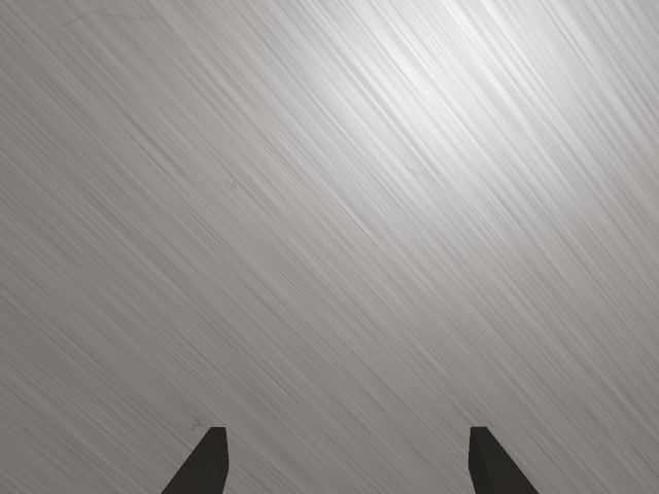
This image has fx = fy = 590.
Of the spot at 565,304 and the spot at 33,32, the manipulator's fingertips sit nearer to the spot at 565,304.
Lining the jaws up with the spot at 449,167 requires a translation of 0.023 metres right and 0.071 metres up.
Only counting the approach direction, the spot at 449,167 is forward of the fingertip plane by 0.010 metres.
